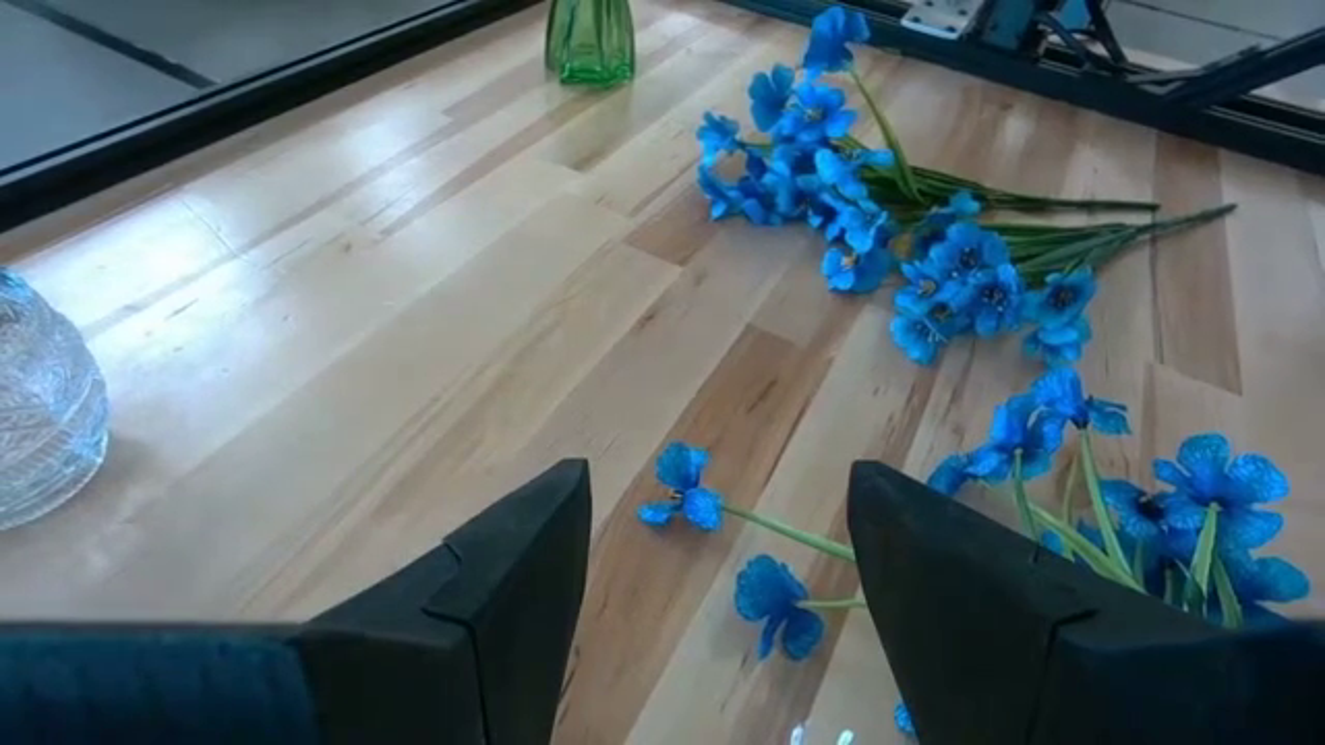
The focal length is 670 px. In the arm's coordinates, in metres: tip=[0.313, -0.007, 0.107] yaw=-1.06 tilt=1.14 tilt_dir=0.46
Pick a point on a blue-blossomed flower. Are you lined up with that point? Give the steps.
Blue-blossomed flower: at (771, 590)
Where the gripper would land if lowered vertically: (663, 733)
Error right in the picture ~ 0.033 m
Error up in the picture ~ 0.038 m
Picture right, in the arm's axes = (cos(yaw), sin(yaw)) = (cos(-1.06), sin(-1.06)) = (0.489, -0.872)
Picture up, in the arm's axes = (-sin(yaw), cos(yaw)) = (0.872, 0.489)
Move = error right * picture right + error up * picture up = 0.033 * (0.489, -0.872) + 0.038 * (0.872, 0.489) = (0.049, -0.010) m
Target = tip + move = (0.313, -0.007) + (0.049, -0.010) = (0.362, -0.017) m
Distance to move = sqrt(0.049**2 + (-0.010)**2) = 0.050 m
Lined up (within 0.02 m)? 0.050 >= 0.02, so no
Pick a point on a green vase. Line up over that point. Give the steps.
Green vase: at (601, 58)
Where the gripper would land if lowered vertically: (663, 733)
Error right in the picture ~ -0.049 m
Error up in the picture ~ 0.422 m
Picture right, in the arm's axes = (cos(yaw), sin(yaw)) = (cos(-1.06), sin(-1.06)) = (0.489, -0.872)
Picture up, in the arm's axes = (-sin(yaw), cos(yaw)) = (0.872, 0.489)
Move = error right * picture right + error up * picture up = -0.049 * (0.489, -0.872) + 0.422 * (0.872, 0.489) = (0.344, 0.249) m
Target = tip + move = (0.313, -0.007) + (0.344, 0.249) = (0.657, 0.242) m
Distance to move = sqrt(0.344**2 + 0.249**2) = 0.425 m
Lined up already (within 0.02 m)? 0.425 >= 0.02, so no
